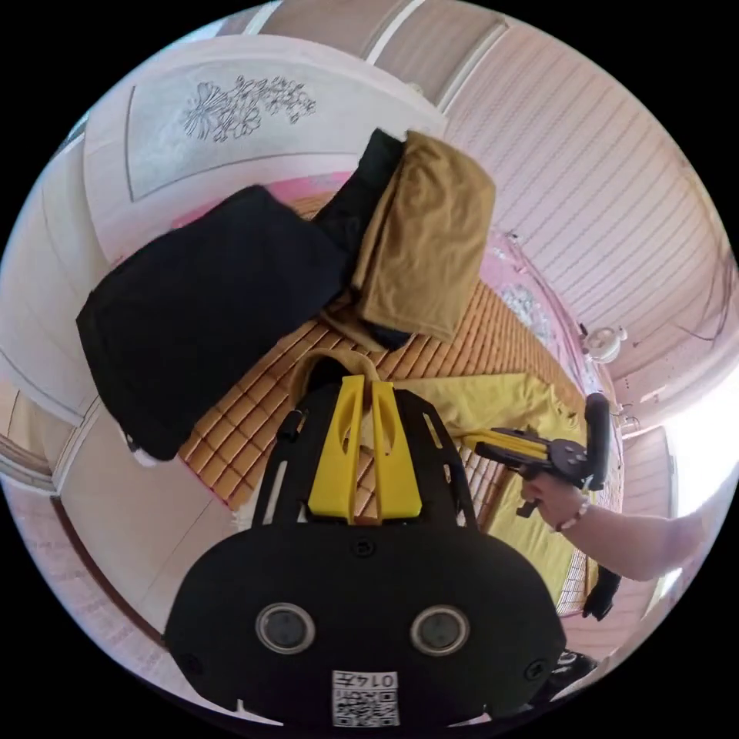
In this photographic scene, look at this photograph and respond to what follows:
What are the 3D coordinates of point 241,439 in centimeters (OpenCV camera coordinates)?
(-15.2, 7.2, 21.8)

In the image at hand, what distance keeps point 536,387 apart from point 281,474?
61.9 centimetres

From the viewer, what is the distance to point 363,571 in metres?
0.040

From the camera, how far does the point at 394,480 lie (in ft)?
0.225

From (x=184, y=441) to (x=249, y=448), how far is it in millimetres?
80

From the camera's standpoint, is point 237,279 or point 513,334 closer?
point 237,279

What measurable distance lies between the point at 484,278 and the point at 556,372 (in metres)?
0.414

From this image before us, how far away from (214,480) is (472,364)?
1.508 feet

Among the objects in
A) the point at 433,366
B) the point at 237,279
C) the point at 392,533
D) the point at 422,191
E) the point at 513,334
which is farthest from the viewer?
the point at 513,334

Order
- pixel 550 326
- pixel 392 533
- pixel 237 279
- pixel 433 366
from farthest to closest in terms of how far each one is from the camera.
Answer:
1. pixel 550 326
2. pixel 433 366
3. pixel 237 279
4. pixel 392 533

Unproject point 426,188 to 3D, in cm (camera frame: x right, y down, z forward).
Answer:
(7.8, -27.0, 23.3)

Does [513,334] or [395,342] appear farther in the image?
[513,334]

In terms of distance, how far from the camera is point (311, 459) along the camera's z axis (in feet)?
0.241

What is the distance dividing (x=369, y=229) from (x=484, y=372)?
34.5 cm

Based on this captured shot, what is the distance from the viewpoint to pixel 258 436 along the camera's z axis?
227mm

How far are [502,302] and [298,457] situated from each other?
0.755 metres

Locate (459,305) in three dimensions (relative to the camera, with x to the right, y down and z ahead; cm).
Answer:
(14.2, -11.8, 32.8)

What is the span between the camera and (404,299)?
0.268 metres

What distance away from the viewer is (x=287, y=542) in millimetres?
45

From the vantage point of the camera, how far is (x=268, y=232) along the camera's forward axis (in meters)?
0.174

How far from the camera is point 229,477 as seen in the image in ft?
0.642

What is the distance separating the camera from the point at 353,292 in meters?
0.257
